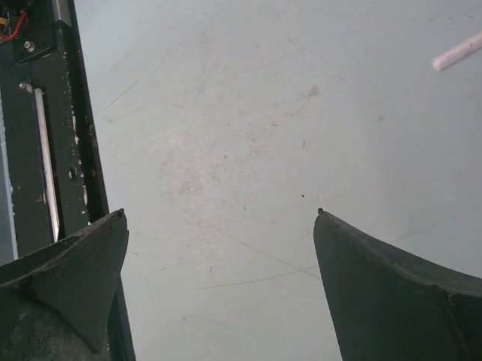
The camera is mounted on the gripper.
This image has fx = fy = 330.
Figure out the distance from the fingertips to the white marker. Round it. 30 cm
